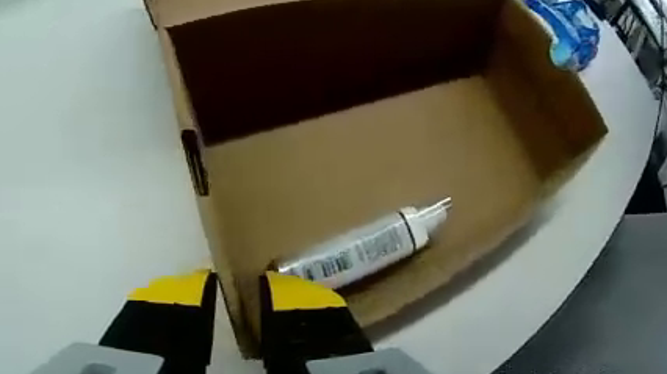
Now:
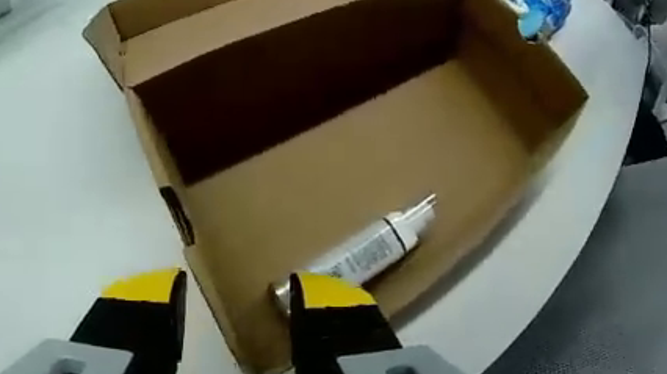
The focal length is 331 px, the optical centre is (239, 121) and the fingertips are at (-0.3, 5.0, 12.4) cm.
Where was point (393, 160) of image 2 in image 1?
[412, 158]
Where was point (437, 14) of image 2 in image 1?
[472, 25]
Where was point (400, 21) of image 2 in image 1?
[436, 23]
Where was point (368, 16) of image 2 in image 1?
[406, 13]
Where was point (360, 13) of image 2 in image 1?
[402, 5]
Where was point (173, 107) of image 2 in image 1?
[206, 58]
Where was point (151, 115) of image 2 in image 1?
[181, 62]
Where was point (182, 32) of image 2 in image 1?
out of view
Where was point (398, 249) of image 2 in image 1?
[409, 245]
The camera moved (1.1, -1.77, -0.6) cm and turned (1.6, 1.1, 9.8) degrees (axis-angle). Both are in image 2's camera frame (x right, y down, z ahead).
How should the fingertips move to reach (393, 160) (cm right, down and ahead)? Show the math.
Match in image 1: (412, 158)
Lens distortion: too large to triangulate
Depth by eye ≈ 22.8 cm
Right of the camera ≈ 11.6 cm
Down from the camera ≈ 2.9 cm
Offset = (right, down, depth) - fingertips = (11.6, 2.9, 22.8) - (-0.3, 5.0, 12.4) = (11.9, -2.1, 10.4) cm
Is that point where the fingertips would close? no
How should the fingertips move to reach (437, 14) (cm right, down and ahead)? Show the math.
Match in image 1: (472, 25)
Lens distortion: too large to triangulate
Depth by eye ≈ 24.0 cm
Right of the camera ≈ 17.3 cm
Down from the camera ≈ -9.3 cm
Offset = (right, down, depth) - fingertips = (17.3, -9.3, 24.0) - (-0.3, 5.0, 12.4) = (17.6, -14.3, 11.6) cm
Is that point where the fingertips would close? no
